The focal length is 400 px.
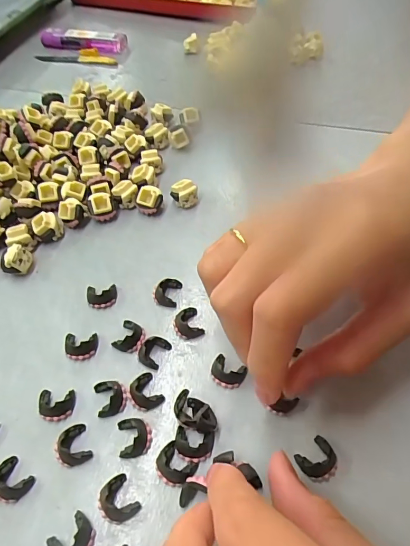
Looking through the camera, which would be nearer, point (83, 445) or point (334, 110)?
point (83, 445)

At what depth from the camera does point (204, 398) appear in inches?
7.20

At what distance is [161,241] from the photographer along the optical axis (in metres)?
0.239

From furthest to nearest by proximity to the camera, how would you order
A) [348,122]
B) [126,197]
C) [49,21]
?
[49,21], [348,122], [126,197]

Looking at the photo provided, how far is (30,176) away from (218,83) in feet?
0.636

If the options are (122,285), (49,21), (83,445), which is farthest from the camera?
(49,21)

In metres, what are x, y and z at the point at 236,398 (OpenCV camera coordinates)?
(0.014, 0.057, 0.182)

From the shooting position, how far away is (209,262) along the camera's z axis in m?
0.156

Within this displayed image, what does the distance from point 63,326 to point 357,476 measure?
0.500 ft

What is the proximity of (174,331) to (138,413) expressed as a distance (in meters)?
0.043

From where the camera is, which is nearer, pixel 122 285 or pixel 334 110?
pixel 122 285

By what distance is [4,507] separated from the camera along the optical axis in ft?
0.528

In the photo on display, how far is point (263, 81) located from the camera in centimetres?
34.3

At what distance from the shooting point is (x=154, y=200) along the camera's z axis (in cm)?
24.4

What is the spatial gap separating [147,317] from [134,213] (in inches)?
2.97

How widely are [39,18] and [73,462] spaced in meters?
0.480

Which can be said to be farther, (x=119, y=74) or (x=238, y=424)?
(x=119, y=74)

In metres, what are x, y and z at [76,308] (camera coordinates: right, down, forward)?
(-0.068, 0.019, 0.212)

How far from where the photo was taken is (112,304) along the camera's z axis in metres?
0.213

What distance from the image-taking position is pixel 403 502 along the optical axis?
0.156 metres

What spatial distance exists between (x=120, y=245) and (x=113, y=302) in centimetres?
4.1

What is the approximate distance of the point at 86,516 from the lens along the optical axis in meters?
0.157

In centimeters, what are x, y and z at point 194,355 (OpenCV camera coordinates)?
(-0.5, 4.0, 19.5)
